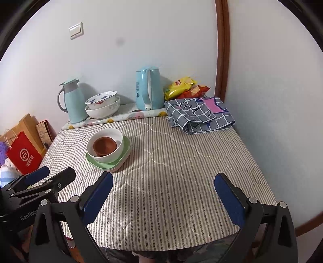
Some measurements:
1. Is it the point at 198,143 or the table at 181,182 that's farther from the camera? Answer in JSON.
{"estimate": "point at 198,143"}
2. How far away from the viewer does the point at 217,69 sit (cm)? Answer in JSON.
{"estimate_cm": 62.8}
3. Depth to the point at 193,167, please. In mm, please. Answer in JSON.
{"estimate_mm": 352}
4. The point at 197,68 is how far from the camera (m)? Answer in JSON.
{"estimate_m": 0.625}
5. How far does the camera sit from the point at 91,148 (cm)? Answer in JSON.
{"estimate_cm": 33.8}
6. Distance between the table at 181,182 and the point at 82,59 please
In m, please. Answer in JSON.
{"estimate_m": 0.773}
